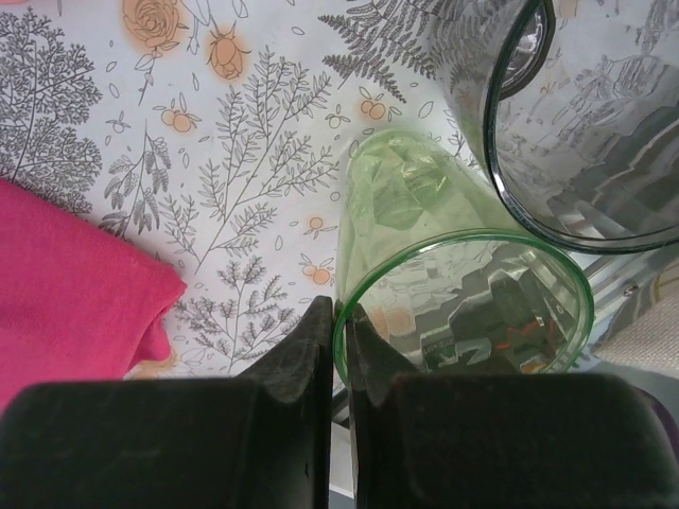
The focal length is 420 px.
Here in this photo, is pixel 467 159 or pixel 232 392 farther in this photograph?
pixel 467 159

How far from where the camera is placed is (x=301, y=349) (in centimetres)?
9.5

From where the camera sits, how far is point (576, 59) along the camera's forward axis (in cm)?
21.5

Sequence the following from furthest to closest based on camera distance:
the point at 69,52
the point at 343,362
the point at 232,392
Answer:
the point at 69,52 > the point at 343,362 > the point at 232,392

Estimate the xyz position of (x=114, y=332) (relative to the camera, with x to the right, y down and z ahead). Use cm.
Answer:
(-14.5, 5.1, 27.1)

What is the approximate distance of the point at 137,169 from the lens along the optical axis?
24.7 cm

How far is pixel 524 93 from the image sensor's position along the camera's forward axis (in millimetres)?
224

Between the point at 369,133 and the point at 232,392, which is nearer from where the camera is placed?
the point at 232,392

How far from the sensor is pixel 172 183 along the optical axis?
9.94 inches

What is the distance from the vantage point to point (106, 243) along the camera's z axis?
258 millimetres

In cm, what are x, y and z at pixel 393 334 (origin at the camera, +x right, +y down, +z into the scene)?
(2.4, 3.3, 17.3)

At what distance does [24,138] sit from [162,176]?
3.07 inches

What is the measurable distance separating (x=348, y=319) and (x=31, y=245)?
23.0 centimetres

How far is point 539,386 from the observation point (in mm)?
33

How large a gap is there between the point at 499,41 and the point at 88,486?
10.3 centimetres

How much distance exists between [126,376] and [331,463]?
18.0cm

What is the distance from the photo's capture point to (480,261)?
0.169 meters
